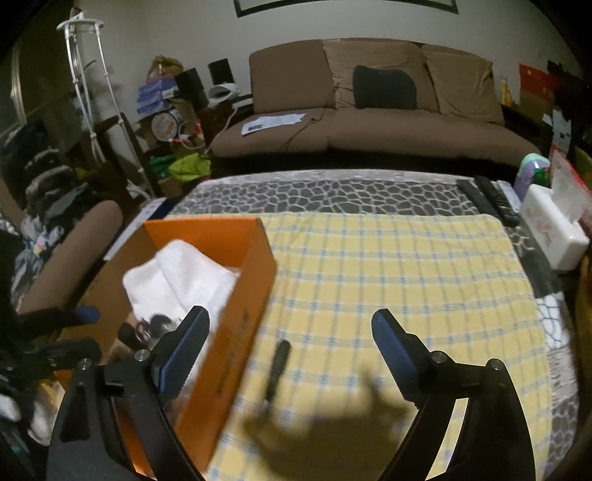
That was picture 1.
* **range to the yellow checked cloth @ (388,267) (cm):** 30.0
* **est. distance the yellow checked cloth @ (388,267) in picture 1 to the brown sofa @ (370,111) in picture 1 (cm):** 104.6
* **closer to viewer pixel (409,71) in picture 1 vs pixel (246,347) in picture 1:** pixel (246,347) in picture 1
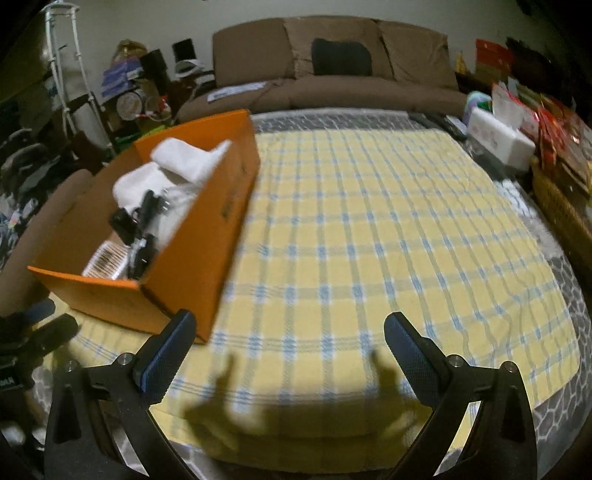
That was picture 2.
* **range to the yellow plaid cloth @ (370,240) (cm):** 22.1
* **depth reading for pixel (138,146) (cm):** 32.2
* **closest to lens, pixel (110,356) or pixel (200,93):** pixel (110,356)
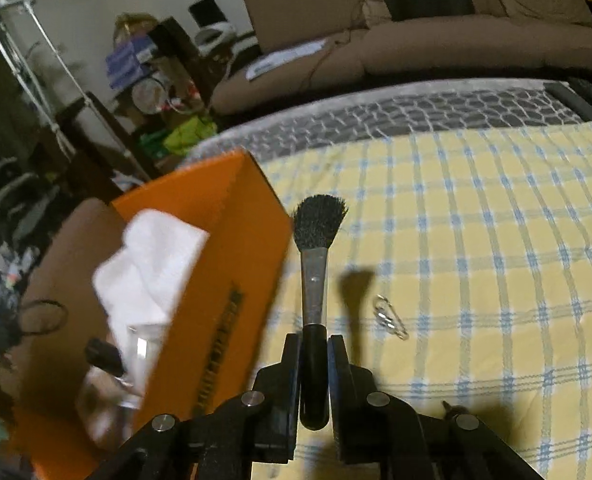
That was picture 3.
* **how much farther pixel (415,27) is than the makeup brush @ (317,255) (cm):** 62.5
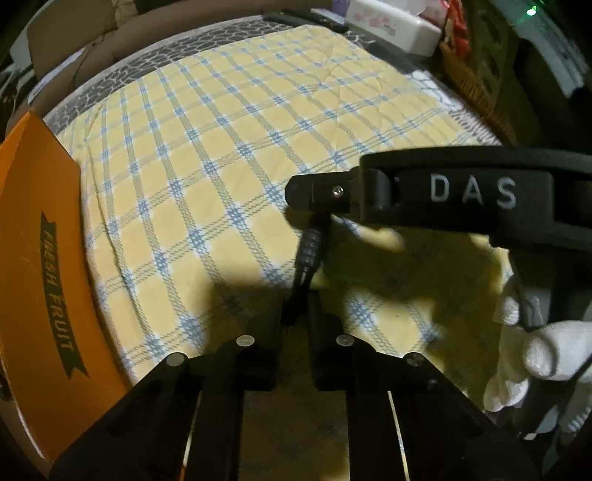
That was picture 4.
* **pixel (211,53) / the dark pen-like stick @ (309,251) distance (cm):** 31.6
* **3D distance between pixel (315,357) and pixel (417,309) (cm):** 9.1
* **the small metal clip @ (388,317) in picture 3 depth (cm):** 18.7
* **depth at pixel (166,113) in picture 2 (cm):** 102.3
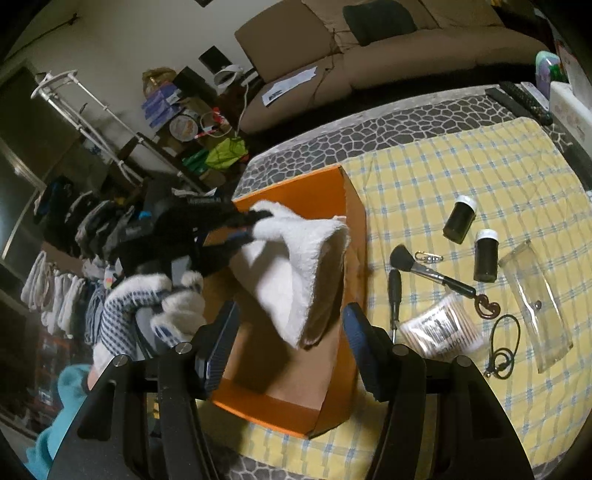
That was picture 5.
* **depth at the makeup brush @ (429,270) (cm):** 23.2
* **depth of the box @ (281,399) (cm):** 24.8
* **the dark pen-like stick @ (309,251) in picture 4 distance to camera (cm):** 12.1
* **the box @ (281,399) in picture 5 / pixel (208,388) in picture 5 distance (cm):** 23.5
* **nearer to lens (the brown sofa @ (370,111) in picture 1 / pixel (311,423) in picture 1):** pixel (311,423) in picture 1
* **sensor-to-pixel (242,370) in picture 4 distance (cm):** 6.7
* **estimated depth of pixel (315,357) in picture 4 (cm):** 7.3
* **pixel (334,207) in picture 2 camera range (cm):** 26.2
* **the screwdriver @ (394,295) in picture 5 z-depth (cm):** 24.3
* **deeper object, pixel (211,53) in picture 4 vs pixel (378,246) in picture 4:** pixel (211,53) in picture 4
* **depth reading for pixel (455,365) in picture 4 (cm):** 11.2
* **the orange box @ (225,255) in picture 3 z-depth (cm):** 18.3
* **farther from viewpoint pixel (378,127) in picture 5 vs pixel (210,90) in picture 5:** pixel (210,90) in picture 5
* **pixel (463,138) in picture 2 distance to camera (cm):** 38.0
